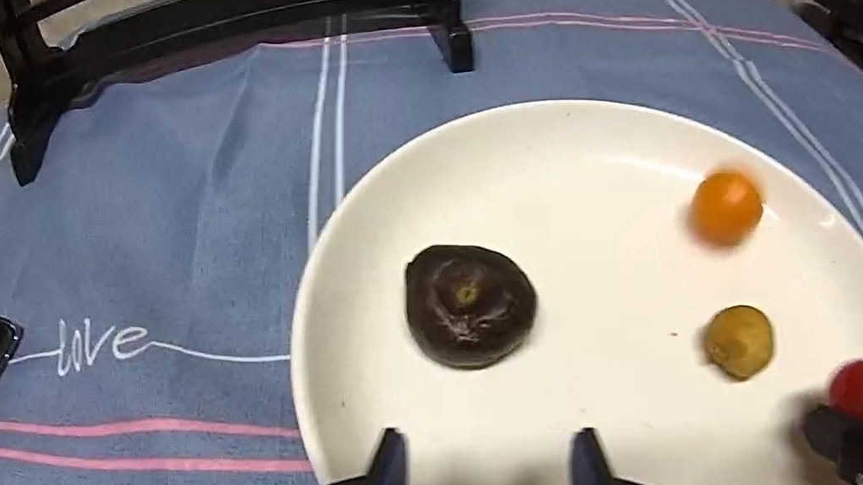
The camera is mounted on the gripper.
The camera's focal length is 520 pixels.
The distance from the camera to the white oval plate is 236 mm.
A straight line from the dark wrinkled fruit at (469, 301) to the white oval plate at (581, 191) would be 95 mm long.
The dark wrinkled fruit at (469, 301) sits 174 mm from the camera.
Measured across, the dark wrinkled fruit at (469, 301) comes to 45 mm.
